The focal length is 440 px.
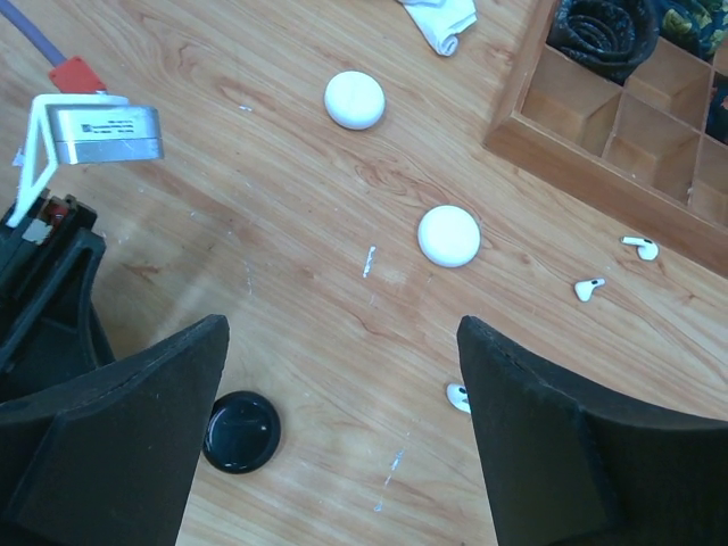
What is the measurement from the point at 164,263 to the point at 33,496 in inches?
10.20

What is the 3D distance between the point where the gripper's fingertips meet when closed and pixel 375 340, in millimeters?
177

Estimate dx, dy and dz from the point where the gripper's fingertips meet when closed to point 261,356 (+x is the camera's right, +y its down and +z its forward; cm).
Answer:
(-6.1, 3.9, 15.2)

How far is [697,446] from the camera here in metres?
0.046

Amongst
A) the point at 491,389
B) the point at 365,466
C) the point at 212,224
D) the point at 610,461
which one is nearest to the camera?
the point at 610,461

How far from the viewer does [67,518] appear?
2.80 inches

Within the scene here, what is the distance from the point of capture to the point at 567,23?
367mm

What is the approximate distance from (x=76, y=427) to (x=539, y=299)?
35.1 centimetres

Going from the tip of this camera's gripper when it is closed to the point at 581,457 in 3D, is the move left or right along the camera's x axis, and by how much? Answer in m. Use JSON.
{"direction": "right", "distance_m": 0.041}

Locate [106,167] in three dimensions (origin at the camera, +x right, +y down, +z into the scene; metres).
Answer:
(-0.181, -0.073, 0.312)

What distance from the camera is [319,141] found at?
357 mm

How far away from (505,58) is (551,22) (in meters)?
0.052

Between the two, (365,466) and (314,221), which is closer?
(365,466)

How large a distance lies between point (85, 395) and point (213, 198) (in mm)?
260

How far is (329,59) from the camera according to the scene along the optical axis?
38.1 centimetres

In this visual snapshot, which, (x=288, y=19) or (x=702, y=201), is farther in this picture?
(x=702, y=201)

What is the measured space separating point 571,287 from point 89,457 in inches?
14.80

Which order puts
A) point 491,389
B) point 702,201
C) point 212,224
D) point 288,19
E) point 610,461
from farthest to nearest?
1. point 702,201
2. point 288,19
3. point 212,224
4. point 491,389
5. point 610,461

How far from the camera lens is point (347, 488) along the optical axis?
291 mm

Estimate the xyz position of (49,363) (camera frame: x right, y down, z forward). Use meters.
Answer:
(-0.135, 0.040, 0.189)

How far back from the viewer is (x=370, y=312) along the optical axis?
0.328 metres

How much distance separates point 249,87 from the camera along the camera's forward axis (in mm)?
356

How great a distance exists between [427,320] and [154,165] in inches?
9.12

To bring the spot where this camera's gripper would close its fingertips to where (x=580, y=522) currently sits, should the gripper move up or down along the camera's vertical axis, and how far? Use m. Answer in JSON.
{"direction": "down", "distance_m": 0.022}

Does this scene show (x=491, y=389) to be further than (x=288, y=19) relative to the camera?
No

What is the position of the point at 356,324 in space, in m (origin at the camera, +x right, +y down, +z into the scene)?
(-0.003, 0.040, 0.323)

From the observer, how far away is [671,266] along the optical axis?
406 millimetres
